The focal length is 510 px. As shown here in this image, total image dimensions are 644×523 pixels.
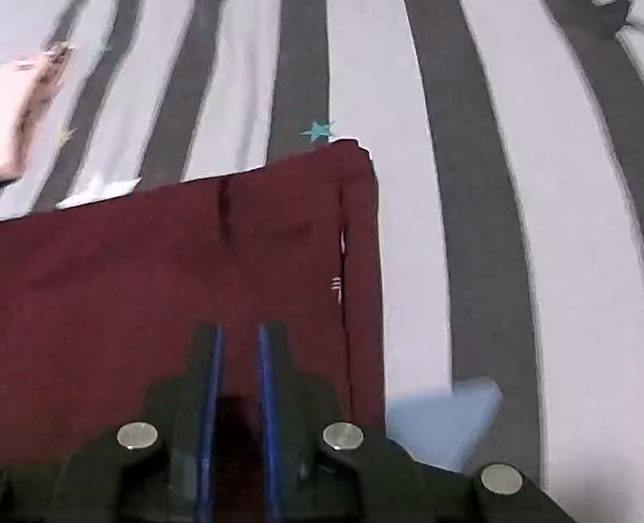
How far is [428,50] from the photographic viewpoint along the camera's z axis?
283 mm

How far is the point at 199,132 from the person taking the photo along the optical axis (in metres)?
0.30

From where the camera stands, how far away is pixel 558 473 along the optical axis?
0.17 metres

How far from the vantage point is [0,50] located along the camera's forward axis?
1.607ft

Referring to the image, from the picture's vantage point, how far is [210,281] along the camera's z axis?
23.5 centimetres

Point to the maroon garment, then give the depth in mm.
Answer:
[157, 276], 242 mm

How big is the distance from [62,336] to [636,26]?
373 mm

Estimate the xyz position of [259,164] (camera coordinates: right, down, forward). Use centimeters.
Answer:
(-3.4, -5.3, 27.6)

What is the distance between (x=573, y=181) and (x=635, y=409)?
0.352ft

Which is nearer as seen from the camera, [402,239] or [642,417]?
[642,417]

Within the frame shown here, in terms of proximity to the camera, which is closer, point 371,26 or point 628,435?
point 628,435

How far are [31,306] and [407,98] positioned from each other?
0.24 metres

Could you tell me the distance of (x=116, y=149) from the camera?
0.32m

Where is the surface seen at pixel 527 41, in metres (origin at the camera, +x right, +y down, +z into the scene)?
(0.126, -0.124, 0.264)

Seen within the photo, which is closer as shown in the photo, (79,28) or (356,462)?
(356,462)

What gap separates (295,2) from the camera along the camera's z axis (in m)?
0.35

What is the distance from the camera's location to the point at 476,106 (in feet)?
0.83

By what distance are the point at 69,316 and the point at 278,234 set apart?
11.8 centimetres
